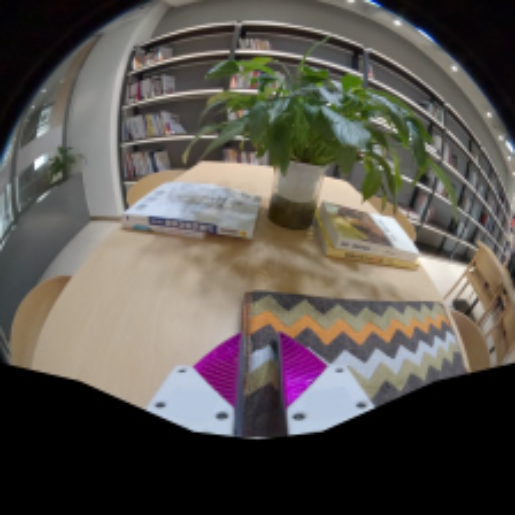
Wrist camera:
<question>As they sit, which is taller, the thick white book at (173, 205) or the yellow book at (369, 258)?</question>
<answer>The thick white book</answer>
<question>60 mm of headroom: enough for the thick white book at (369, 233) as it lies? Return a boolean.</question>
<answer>True</answer>
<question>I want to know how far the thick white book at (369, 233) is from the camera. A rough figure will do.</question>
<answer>338 mm</answer>
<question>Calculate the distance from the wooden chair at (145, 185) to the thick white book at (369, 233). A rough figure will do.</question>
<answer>693 mm</answer>
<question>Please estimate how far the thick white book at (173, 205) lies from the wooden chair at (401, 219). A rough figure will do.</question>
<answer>800 mm</answer>
